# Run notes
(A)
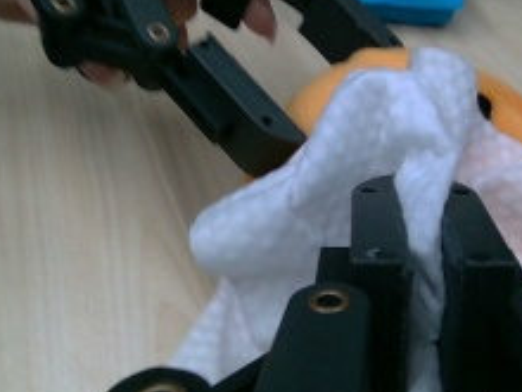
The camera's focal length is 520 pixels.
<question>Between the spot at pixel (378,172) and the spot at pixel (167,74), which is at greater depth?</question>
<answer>The spot at pixel (167,74).</answer>
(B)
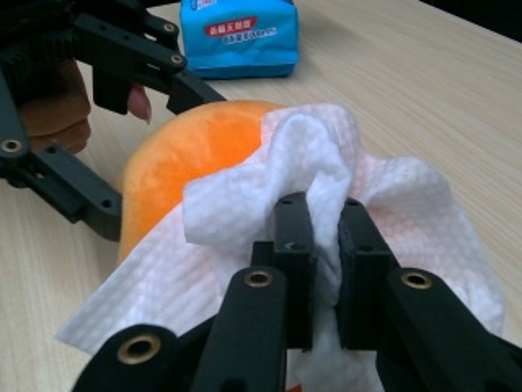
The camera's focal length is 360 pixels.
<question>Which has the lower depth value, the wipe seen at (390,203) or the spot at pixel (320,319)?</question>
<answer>The spot at pixel (320,319).</answer>
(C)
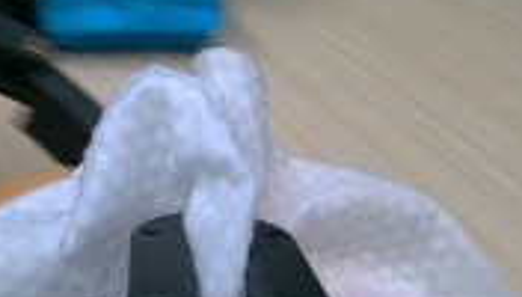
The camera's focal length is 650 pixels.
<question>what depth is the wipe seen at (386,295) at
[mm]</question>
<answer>122 millimetres.</answer>
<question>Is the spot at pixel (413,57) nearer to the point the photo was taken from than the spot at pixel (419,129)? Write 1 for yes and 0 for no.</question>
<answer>0</answer>
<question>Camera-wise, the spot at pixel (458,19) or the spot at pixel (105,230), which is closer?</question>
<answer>The spot at pixel (105,230).</answer>
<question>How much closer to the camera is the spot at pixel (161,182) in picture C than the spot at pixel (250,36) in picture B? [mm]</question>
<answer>238 millimetres.</answer>
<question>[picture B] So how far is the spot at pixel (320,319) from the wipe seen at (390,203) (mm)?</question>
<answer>53 millimetres.</answer>
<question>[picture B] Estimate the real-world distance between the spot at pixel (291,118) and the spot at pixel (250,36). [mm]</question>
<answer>251 millimetres.</answer>
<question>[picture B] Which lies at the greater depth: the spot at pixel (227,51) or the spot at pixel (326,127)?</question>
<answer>The spot at pixel (227,51).</answer>
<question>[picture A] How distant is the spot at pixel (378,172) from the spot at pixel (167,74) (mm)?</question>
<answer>68 millimetres.</answer>
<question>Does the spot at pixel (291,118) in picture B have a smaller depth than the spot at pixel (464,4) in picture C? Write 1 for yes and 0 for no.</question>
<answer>1</answer>
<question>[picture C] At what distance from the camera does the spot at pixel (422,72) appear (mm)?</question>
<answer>415 millimetres.</answer>
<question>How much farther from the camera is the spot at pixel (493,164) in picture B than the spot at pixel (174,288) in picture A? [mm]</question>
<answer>61 millimetres.</answer>
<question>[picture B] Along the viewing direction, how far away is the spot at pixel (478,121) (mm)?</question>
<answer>317 millimetres.</answer>
